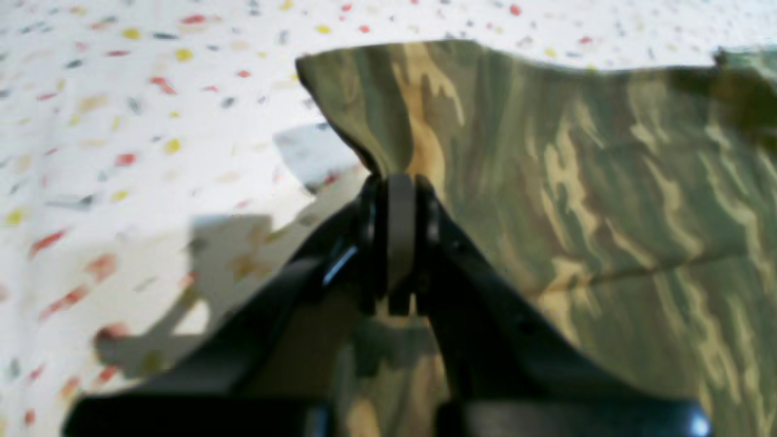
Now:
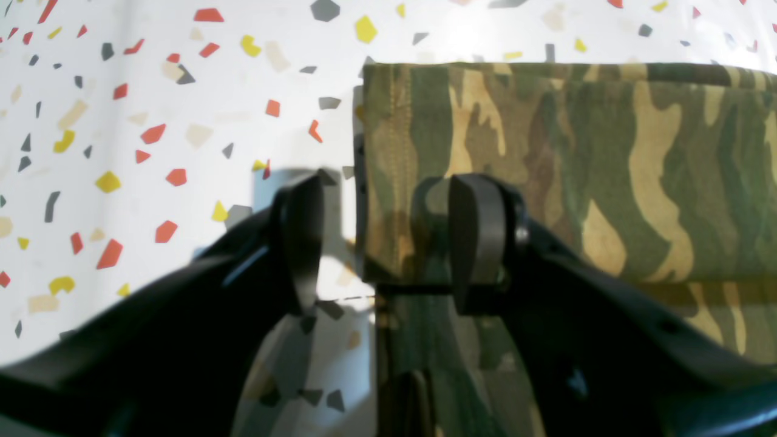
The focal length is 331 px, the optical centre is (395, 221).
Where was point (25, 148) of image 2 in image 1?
out of view
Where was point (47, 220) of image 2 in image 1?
out of view
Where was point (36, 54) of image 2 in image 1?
out of view
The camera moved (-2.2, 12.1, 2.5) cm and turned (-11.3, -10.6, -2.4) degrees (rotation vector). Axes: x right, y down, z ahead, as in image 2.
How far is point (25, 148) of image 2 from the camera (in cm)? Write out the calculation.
In image 1: out of view, so can't triangulate
Depth ≈ 16.3 cm
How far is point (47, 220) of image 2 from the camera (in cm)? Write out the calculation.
In image 1: out of view, so can't triangulate
Depth ≈ 15.5 cm
